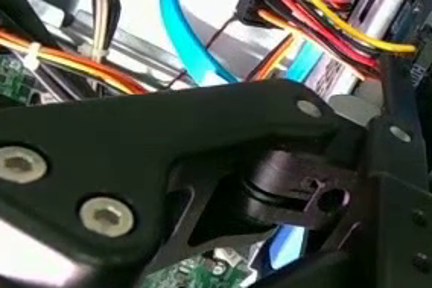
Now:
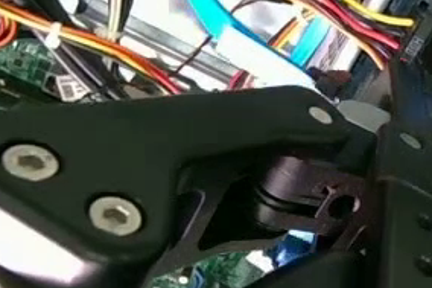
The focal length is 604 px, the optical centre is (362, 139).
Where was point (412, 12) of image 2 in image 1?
[415, 38]
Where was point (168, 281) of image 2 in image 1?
out of view
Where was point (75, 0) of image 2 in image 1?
[60, 13]
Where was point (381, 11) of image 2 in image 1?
[381, 36]
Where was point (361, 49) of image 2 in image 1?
[360, 78]
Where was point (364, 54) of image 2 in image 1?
[363, 82]
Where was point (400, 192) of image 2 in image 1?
on the gripper
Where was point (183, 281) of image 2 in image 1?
out of view
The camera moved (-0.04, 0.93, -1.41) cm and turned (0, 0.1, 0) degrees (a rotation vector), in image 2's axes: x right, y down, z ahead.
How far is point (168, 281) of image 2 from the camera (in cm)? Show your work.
In image 1: out of view, so can't triangulate
Depth by eye ≈ 37.0 cm
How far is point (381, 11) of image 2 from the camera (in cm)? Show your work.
In image 1: (381, 36)
Lens distortion: small
Without the rotation = (381, 36) rotated by (0, -0.1, 0) degrees = (380, 36)
Parallax in y = 36 - 11 = 25 px
Pixels from centre = 36 - 139 = -103 px
Depth = (focal length * move down - pixels from centre * move ahead) / parallax = (604 * 0.93 - (-103) * (-1.41)) / 25 = (561.72 - 145.23) / 25 = 416.49 / 25 = 16.7 cm
